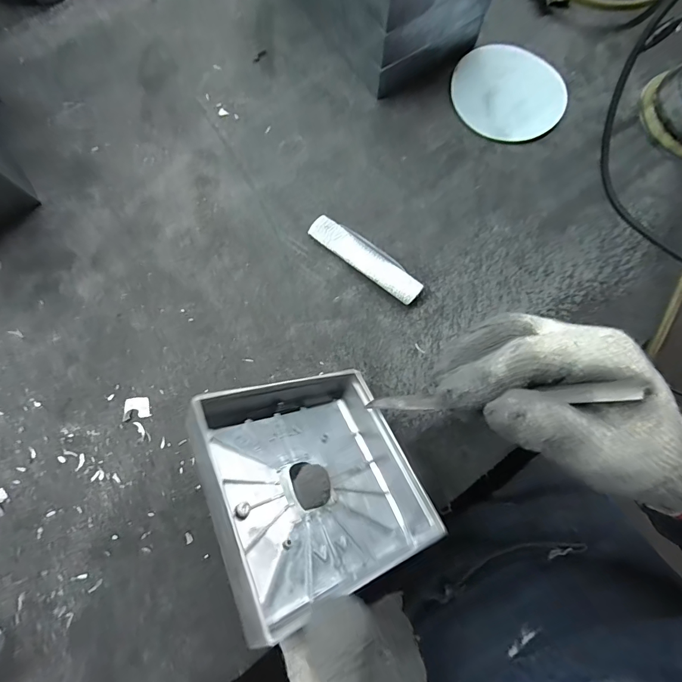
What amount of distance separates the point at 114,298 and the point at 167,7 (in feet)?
1.104

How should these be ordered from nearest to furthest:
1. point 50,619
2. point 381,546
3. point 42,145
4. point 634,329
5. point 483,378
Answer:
point 483,378, point 381,546, point 50,619, point 634,329, point 42,145

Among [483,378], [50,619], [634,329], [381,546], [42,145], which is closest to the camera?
[483,378]

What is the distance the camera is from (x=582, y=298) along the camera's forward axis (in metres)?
0.348

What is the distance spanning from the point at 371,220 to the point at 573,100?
257 millimetres

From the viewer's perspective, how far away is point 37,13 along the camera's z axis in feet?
1.364

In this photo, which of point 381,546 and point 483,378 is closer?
point 483,378

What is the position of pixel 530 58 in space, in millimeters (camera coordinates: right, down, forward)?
(203, -302, 404)

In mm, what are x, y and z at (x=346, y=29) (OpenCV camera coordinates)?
(6, -308, 374)

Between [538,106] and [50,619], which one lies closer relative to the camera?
[50,619]

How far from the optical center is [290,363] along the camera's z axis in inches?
13.17

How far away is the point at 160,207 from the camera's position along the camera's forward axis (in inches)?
14.37

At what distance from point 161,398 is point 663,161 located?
54.5 centimetres

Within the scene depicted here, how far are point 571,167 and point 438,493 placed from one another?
1.146 ft

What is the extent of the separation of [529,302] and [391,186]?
17.2cm

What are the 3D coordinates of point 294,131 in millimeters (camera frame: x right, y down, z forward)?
(-48, -213, 385)

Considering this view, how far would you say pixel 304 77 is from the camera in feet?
1.307

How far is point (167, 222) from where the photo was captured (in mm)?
362

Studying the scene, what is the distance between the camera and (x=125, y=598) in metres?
0.296

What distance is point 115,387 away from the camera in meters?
0.328

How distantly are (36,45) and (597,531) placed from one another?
749 mm

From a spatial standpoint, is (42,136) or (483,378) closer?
(483,378)

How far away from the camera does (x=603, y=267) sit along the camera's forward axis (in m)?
0.359
